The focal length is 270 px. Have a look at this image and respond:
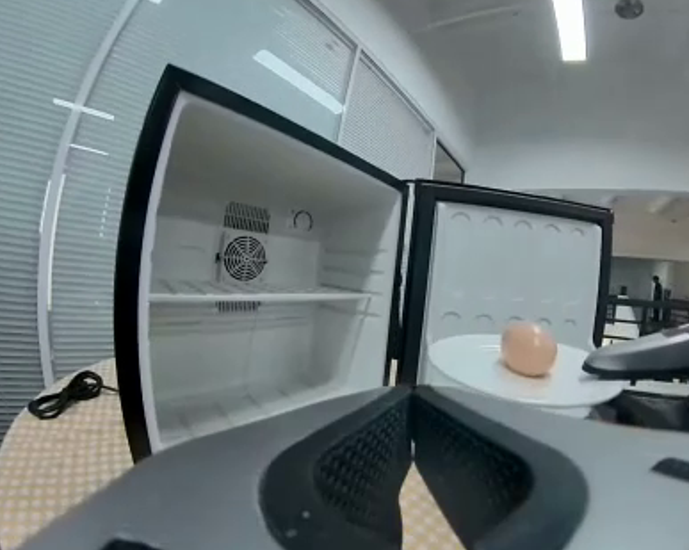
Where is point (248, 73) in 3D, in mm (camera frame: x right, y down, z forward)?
(-434, -820, 958)

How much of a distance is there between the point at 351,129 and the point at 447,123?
1.437 metres

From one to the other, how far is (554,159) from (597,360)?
3158mm

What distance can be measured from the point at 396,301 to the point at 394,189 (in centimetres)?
20.4

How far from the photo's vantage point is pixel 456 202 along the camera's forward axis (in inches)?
17.23

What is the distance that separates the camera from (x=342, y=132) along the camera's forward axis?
1389 millimetres

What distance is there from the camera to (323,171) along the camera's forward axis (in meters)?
0.396

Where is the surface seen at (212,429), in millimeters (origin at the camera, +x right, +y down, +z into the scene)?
(-203, 230, 371)

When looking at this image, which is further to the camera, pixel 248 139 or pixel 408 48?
pixel 408 48

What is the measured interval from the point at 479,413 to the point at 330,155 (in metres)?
0.356

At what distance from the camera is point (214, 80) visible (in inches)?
34.42

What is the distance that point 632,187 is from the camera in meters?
1.631

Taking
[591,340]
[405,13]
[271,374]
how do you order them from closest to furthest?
[591,340] → [271,374] → [405,13]

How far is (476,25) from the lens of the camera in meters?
1.697

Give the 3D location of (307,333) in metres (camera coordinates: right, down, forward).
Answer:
(-0.087, 0.134, 0.622)

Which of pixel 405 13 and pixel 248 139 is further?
pixel 405 13

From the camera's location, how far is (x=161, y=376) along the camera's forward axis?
0.416m

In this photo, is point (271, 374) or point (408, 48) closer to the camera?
point (271, 374)

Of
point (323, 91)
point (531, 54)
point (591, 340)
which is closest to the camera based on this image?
point (591, 340)

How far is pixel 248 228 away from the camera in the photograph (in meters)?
0.505

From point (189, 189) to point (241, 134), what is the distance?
0.188 m

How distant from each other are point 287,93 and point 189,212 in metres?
0.999

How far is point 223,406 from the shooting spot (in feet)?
1.442
